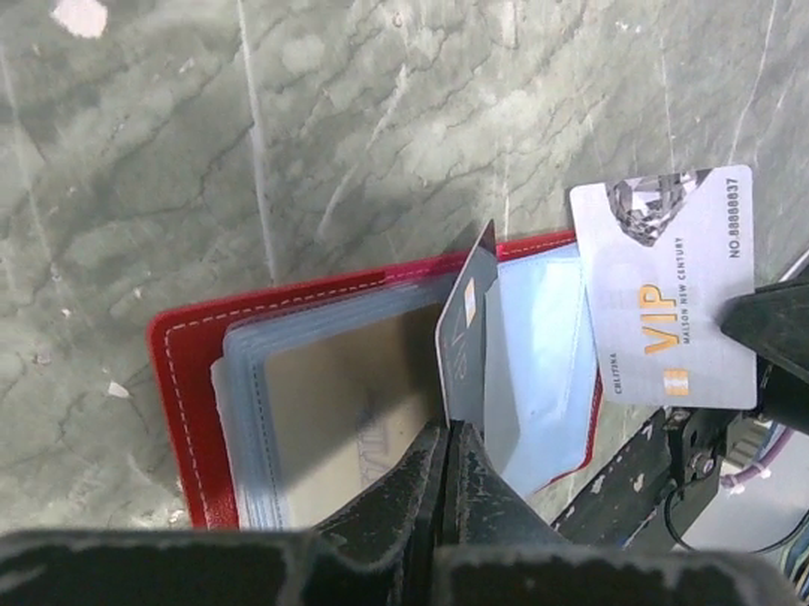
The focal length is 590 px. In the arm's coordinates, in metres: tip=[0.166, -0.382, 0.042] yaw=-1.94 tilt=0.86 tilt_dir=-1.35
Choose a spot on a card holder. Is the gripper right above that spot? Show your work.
Card holder: pixel (177, 359)
Going straight down, the gripper lands at: (418, 401)
Error right in the picture ≈ -0.057 m
Error up in the picture ≈ 0.029 m
Picture right, in the arm's axes = (cos(yaw), sin(yaw)) = (cos(-1.94), sin(-1.94)) = (-0.361, -0.933)
Picture up, in the arm's axes = (-sin(yaw), cos(yaw)) = (0.933, -0.361)
Move = error right × picture right + error up × picture up = -0.057 × (-0.361, -0.933) + 0.029 × (0.933, -0.361) = (0.048, 0.043) m
Target = tip + move = (0.166, -0.382) + (0.048, 0.043) = (0.214, -0.339) m
Length of the move = √(0.048² + 0.043²) = 0.064 m
Lined up (within 0.02 m)? 0.064 ≥ 0.02, so no
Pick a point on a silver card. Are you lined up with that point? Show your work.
Silver card: pixel (669, 285)
Going straight down, the gripper lands at: (418, 401)
Error right in the picture ≈ 0.084 m
Error up in the picture ≈ 0.023 m
Picture right, in the arm's axes = (cos(yaw), sin(yaw)) = (cos(-1.94), sin(-1.94)) = (-0.361, -0.933)
Picture up, in the arm's axes = (-sin(yaw), cos(yaw)) = (0.933, -0.361)
Move = error right × picture right + error up × picture up = 0.084 × (-0.361, -0.933) + 0.023 × (0.933, -0.361) = (-0.009, -0.087) m
Target = tip + move = (0.166, -0.382) + (-0.009, -0.087) = (0.157, -0.469) m
Length of the move = √((-0.009)² + (-0.087)²) = 0.087 m
Lined up (within 0.02 m)? 0.087 ≥ 0.02, so no
